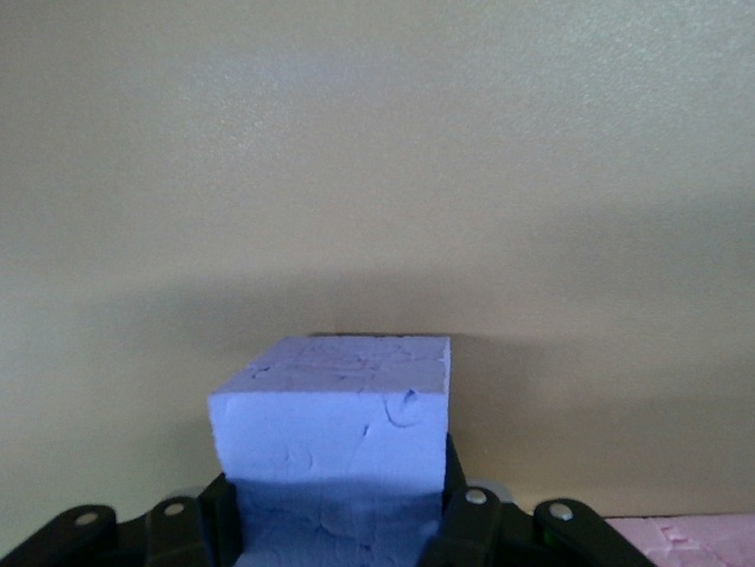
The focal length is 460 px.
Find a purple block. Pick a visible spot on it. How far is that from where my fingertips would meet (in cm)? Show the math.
Where the fingertips would meet: at (350, 451), depth ≈ 16.4 cm
Purple block: at (332, 425), depth ≈ 11.1 cm
Forward = object depth − fingertip depth = 11.1 − 16.4 = -5.3 cm
Right of the fingertips ≈ -0.1 cm
Down from the fingertips ≈ -2.6 cm
Straight-line distance = √(forward² + right² + down²) = √((-5.3)² + (-0.1)² + (-2.6)²) = 5.9 cm
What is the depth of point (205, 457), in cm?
20.4
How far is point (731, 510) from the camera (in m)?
0.171
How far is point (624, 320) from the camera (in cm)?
16.1
